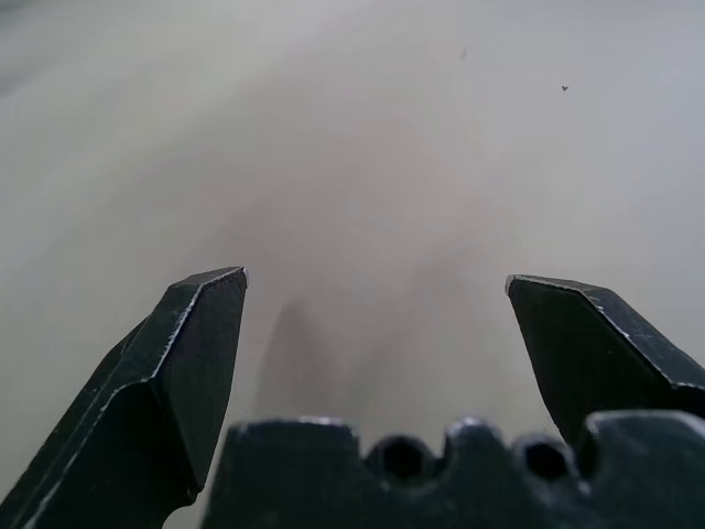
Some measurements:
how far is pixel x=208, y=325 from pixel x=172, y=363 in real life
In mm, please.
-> 16 mm
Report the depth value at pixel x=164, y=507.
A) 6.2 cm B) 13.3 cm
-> A
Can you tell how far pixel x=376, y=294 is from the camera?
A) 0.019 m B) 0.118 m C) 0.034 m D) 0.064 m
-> B
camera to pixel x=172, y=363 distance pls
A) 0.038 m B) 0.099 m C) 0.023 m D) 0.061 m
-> D
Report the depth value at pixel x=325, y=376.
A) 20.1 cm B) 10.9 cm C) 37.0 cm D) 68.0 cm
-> B
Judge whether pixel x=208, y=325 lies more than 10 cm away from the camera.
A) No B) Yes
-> A
